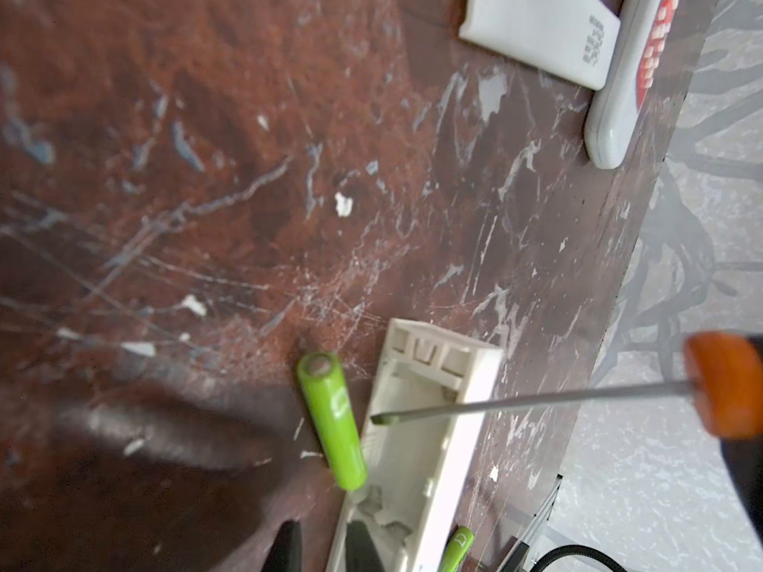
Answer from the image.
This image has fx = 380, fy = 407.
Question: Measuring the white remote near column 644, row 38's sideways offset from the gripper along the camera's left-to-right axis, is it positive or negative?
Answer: positive

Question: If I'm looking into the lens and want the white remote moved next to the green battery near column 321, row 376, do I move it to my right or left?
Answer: right

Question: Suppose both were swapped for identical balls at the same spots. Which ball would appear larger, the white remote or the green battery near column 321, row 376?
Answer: the green battery

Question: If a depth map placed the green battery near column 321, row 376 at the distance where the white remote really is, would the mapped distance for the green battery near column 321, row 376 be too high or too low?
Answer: too high

